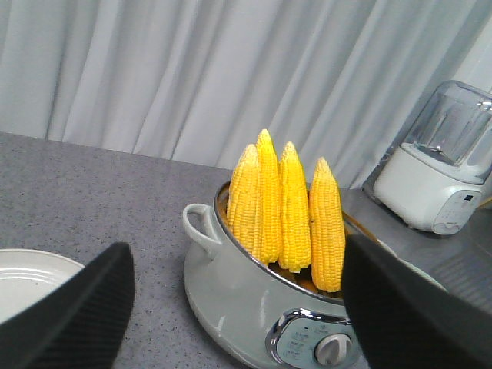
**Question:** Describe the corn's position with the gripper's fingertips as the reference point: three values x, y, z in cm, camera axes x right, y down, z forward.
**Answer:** (12.0, 1.7, 39.4)

